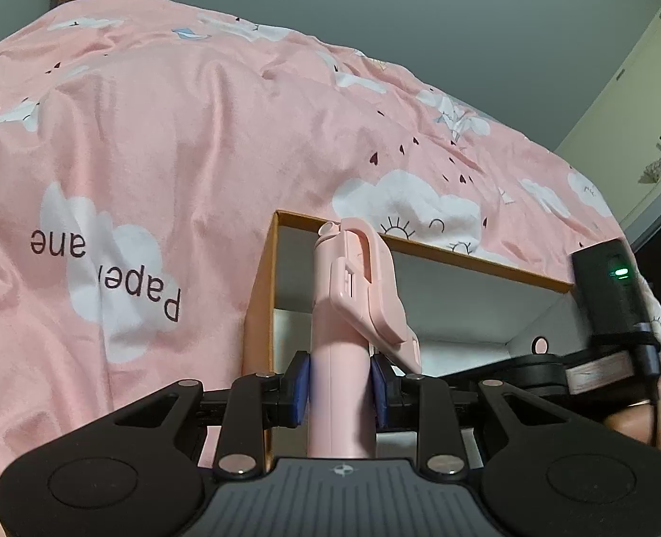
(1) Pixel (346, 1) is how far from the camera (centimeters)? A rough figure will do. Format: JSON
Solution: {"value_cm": 143}
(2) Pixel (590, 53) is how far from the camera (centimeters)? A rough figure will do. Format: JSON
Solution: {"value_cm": 152}
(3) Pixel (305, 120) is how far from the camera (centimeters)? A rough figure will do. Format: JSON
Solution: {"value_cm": 34}
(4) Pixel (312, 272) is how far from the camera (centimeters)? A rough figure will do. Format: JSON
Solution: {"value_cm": 26}
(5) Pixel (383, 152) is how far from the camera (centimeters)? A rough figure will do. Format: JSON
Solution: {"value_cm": 39}
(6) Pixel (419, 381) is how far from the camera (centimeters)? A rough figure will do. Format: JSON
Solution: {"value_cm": 10}
